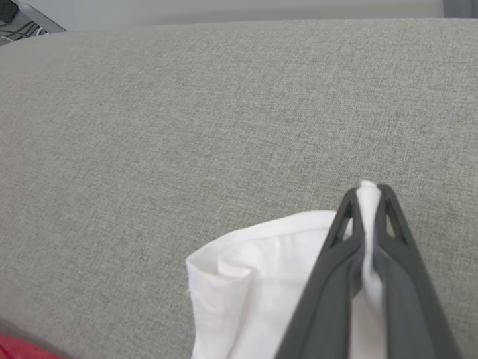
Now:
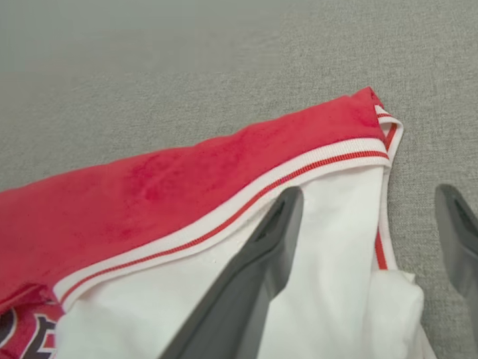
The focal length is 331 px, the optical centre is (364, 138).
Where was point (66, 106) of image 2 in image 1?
[44, 279]
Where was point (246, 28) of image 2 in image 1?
[317, 192]
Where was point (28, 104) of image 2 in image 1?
[5, 220]
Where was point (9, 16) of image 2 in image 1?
out of view
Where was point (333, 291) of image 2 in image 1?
out of view
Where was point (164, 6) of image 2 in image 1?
out of view
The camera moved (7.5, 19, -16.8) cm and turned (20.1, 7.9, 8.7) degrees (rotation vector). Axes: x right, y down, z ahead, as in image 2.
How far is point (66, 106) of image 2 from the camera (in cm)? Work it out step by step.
In image 1: (44, 279)
Lens distortion: too large to triangulate
Depth by eye ≈ 28.1 cm
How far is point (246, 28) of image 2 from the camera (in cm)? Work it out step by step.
In image 1: (317, 192)
Lens distortion: small
Without the rotation = (317, 192) rotated by (-20.1, -7.9, -8.7) degrees = (279, 340)
Parallax in y = 340 - 28 = 312 px
Pixels from centre = 340 - 138 = 202 px
Depth = (focal length × move down - pixels from centre × move ahead) / parallax = (331 × 19 - 202 × (-16.8)) / 312 = (6289 - (-3393.6)) / 312 = 9682.6 / 312 = 31.0 cm
